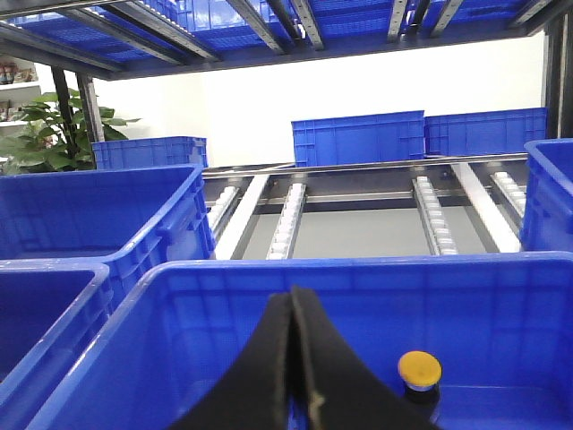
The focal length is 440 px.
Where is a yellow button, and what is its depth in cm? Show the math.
Pixel: (418, 366)
Opposite edges: (398, 369), (441, 369)
Size in pixels = 441 - 398 = 43 px
Physical size ≈ 3.8 cm
Distance = focal length × physical size / size in pixels = 440 × 3.8 / 43 = 38.9 cm
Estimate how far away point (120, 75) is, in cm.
214.8
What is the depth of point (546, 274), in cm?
41.2
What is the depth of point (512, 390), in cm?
47.0
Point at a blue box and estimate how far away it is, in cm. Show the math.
Pixel: (387, 136)
Opposite edges: (294, 144), (423, 134)
Size in pixels = √((423 - 294)² + (144 - 134)²) = 129 px
Physical size ≈ 42.0 cm
Distance = focal length × physical size / size in pixels = 440 × 42.0 / 129 = 143.3 cm
